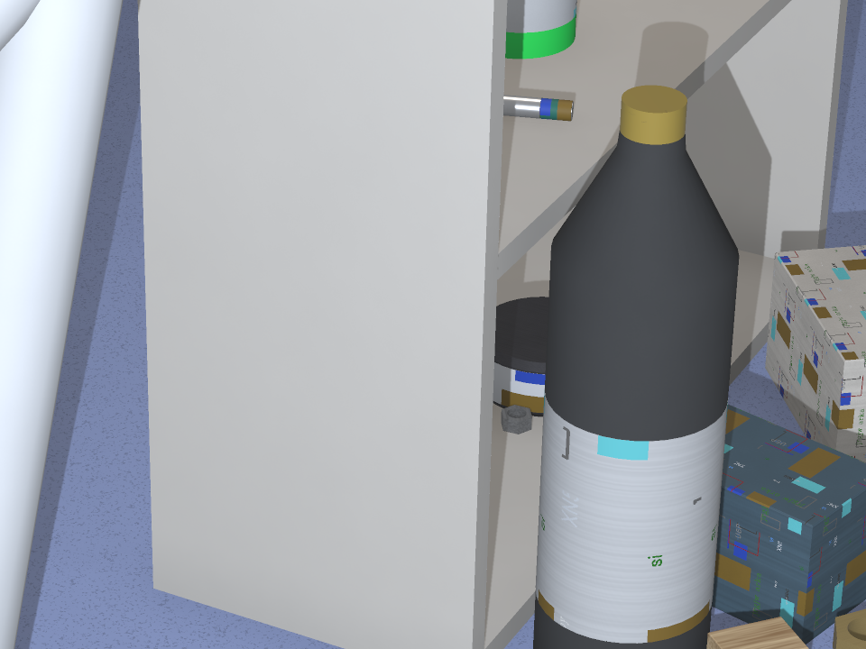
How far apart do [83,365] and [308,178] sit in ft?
1.315

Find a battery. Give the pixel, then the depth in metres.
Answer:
(538, 107), 1.572 metres

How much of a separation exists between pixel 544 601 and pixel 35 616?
10.43 inches

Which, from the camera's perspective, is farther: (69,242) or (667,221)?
(667,221)

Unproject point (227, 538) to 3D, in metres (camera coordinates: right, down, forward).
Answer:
(-0.104, 0.108, 1.587)

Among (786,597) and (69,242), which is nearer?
(69,242)

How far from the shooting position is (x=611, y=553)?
1.498 metres

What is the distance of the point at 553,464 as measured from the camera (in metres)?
1.501

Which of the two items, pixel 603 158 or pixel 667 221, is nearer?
pixel 667 221

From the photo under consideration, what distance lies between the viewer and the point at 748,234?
1.932 metres

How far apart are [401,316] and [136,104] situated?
70.5 cm

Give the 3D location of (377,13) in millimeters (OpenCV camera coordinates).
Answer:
(-25, -139, 1406)

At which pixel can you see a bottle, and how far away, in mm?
(635, 397), 1455 mm

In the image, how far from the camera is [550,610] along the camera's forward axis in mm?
1538

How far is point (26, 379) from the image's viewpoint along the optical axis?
1148 millimetres

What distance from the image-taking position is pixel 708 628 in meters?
1.556

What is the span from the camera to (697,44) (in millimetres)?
1663

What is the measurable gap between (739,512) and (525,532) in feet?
0.421

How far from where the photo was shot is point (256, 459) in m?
1.554
